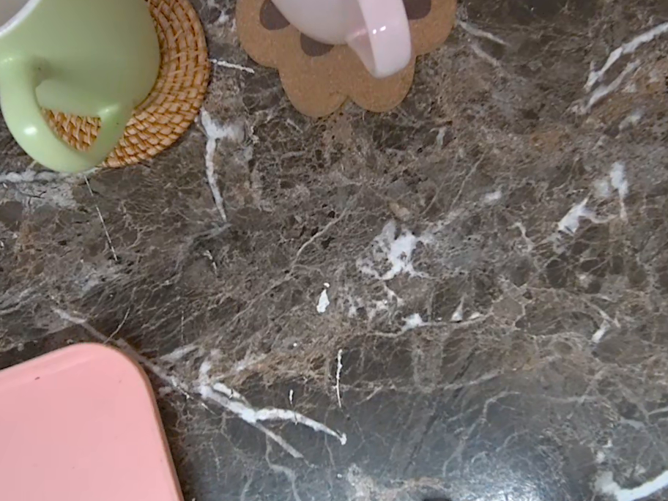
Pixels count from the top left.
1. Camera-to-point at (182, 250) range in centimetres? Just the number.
26.9
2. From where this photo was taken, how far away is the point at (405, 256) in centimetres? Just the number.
26.1
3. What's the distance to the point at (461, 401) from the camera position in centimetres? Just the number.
25.5
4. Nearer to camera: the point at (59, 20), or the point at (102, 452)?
point at (59, 20)
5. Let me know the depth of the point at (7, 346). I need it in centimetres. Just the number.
27.2
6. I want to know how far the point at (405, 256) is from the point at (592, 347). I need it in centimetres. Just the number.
10.3
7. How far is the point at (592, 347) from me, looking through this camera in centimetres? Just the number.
25.3
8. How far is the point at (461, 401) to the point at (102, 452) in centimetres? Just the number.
19.2
